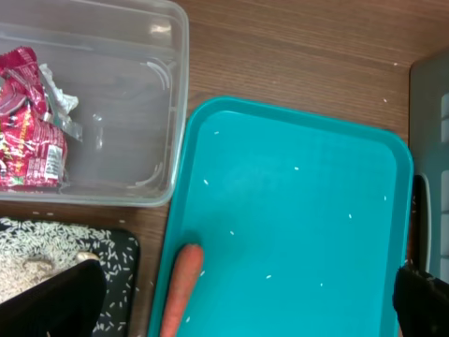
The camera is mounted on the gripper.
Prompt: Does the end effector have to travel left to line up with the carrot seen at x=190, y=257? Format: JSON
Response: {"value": true}

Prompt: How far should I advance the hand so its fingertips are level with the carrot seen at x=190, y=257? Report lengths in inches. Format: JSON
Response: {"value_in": 7.2}

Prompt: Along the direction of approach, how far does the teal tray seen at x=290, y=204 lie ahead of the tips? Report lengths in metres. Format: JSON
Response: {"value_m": 0.255}

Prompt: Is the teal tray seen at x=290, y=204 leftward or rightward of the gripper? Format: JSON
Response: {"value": "right"}

